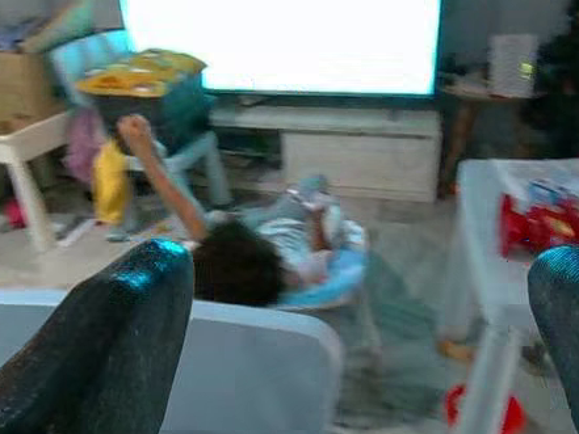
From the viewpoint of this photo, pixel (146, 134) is 112.9 centimetres away.
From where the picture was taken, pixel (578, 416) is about 8.6 centimetres away.
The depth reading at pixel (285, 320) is 41.2 centimetres.
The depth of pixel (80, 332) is 6.6 centimetres.
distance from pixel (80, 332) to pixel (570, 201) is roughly 79.2 centimetres
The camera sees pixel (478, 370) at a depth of 76.4 centimetres.
